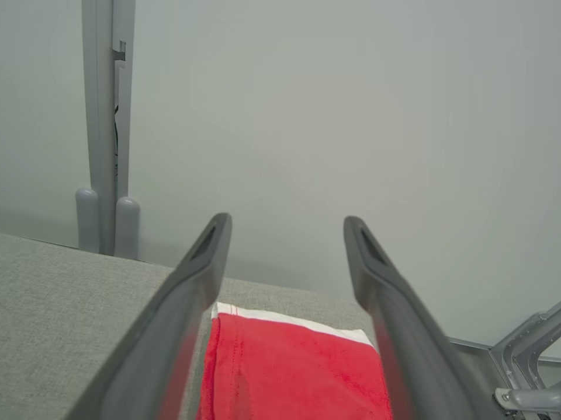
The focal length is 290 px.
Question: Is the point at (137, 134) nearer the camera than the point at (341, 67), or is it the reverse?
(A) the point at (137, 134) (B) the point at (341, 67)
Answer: (B)

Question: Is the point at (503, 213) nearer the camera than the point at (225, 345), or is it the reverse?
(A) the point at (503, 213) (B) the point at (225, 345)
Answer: (B)

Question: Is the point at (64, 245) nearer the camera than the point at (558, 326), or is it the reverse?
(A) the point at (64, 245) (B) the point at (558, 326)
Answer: (A)

